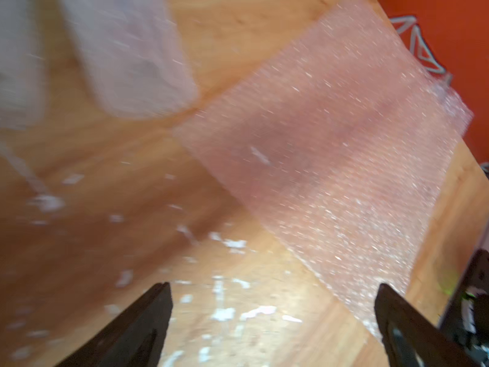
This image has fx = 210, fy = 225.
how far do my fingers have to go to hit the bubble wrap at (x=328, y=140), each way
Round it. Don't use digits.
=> seven centimetres to the right / one centimetre up / twenty centimetres forward
